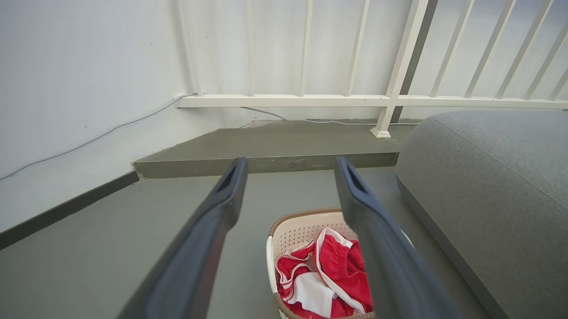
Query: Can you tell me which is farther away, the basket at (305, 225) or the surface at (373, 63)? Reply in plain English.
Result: Of the basket at (305, 225) and the surface at (373, 63), the more remote from the camera is the surface at (373, 63).
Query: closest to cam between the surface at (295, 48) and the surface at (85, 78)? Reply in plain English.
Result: Looking at the surface at (295, 48) and the surface at (85, 78), what sits nearer the lens is the surface at (85, 78).
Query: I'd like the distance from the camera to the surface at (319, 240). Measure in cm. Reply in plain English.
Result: The camera sees the surface at (319, 240) at a depth of 51.7 centimeters.
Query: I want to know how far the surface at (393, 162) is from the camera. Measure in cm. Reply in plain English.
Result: Relative to the camera, the surface at (393, 162) sits at a depth of 92.3 centimeters.
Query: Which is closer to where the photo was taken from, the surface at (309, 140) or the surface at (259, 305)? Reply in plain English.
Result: Between the surface at (309, 140) and the surface at (259, 305), the one closer to the camera is the surface at (259, 305).
